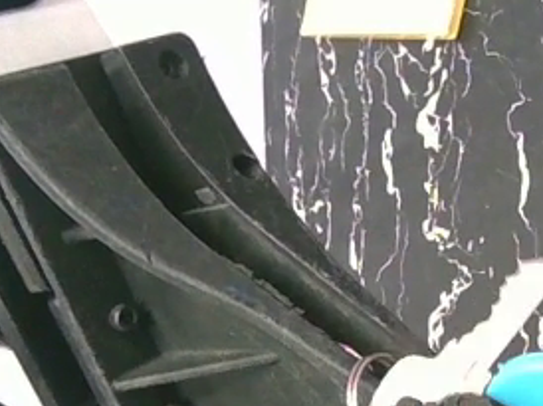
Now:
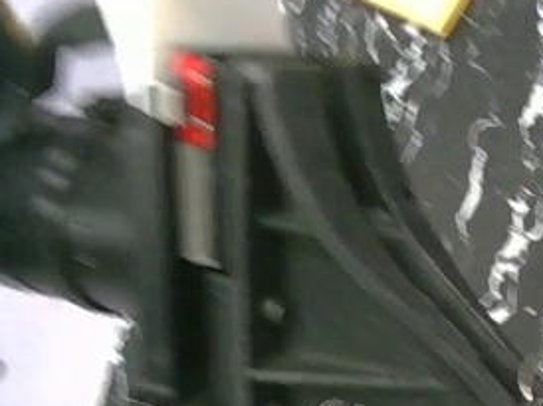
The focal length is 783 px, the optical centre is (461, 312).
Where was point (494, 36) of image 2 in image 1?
[498, 16]
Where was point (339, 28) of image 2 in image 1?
[371, 73]
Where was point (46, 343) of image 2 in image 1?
out of view
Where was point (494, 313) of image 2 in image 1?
out of view
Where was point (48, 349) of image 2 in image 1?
out of view
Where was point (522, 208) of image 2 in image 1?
out of view
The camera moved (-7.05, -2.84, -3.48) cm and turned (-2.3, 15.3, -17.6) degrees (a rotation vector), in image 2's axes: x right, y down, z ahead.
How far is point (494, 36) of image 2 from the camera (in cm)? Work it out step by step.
Match in image 1: (498, 16)
Lens distortion: small
With the camera's turn undone = (498, 16) rotated by (2.3, -15.3, 17.6) degrees = (385, -29)
Disparity in x = 385 - 494 = -109 px
Pixels from centre = 385 - 461 = -76 px
Depth = (focal length · move right - pixels from centre · move ahead) / disparity = (783 · (-7.05) - (-76) · (-3.48)) / (-109) = (-5520.15 - 264.48) / (-109) = -5784.63 / (-109) = 53.1 cm
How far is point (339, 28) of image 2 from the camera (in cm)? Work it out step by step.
Match in image 1: (371, 73)
Lens distortion: small
With the camera's turn undone = (371, 73) rotated by (2.3, -15.3, 17.6) degrees = (238, -27)
Disparity in x = 238 - 339 = -101 px
Pixels from centre = 238 - 461 = -223 px
Depth = (focal length · move right - pixels from centre · move ahead) / disparity = (783 · (-7.05) - (-223) · (-3.48)) / (-101) = (-5520.15 - 776.04) / (-101) = -6296.19 / (-101) = 62.3 cm
